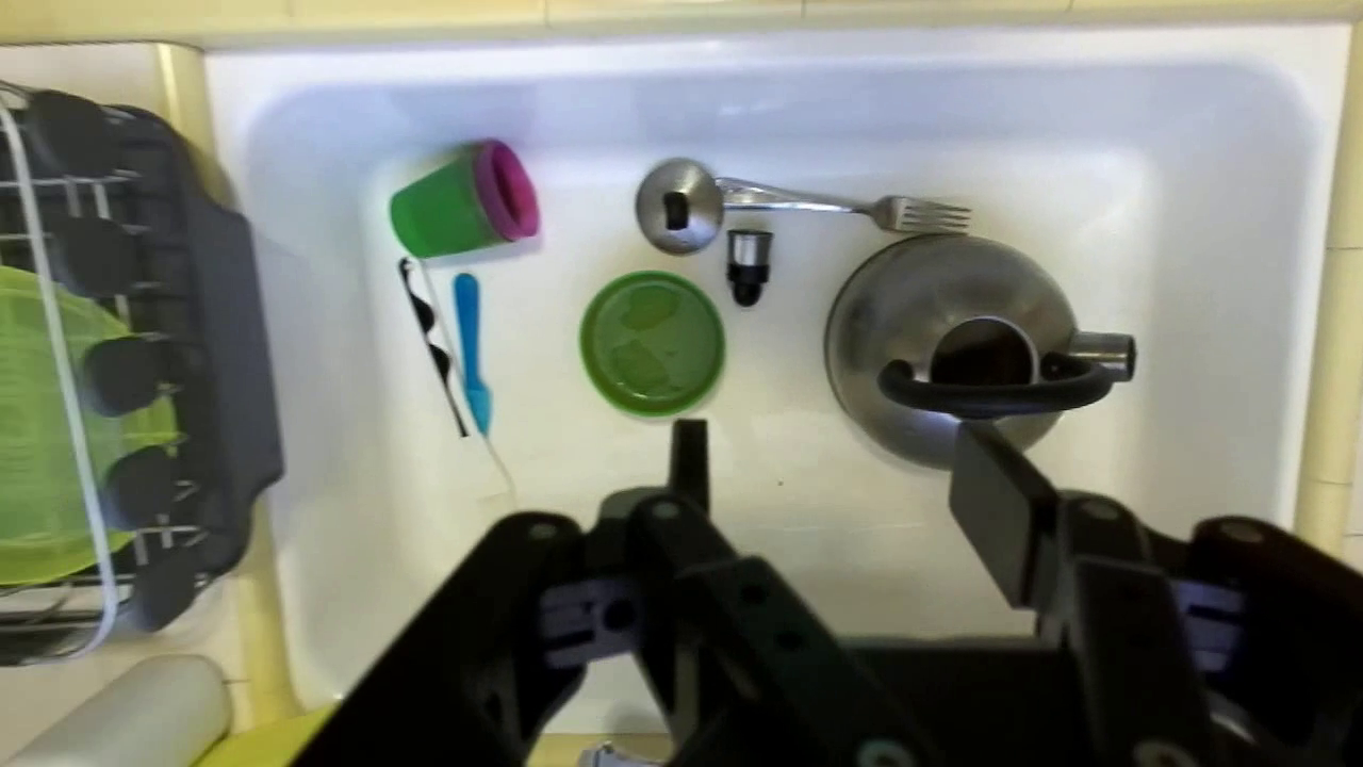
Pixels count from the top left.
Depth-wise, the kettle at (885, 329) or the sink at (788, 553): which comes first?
the kettle
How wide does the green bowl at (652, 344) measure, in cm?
11.9 centimeters
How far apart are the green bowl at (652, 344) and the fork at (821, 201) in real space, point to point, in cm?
18.1 centimeters
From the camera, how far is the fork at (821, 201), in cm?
63.7 centimeters
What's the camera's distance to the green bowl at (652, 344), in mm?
643 millimeters
